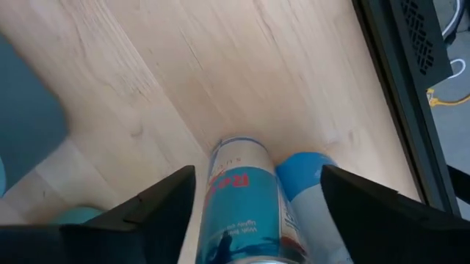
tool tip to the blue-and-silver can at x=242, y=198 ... 1.4cm
